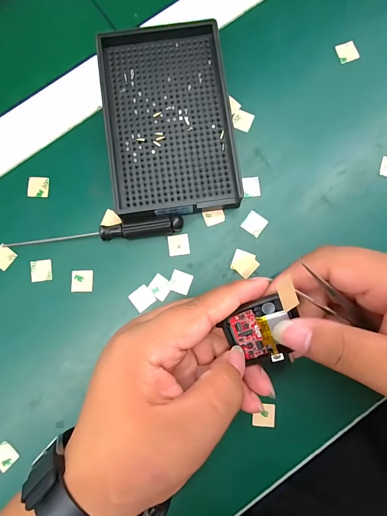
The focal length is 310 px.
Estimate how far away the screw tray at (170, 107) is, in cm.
23.4
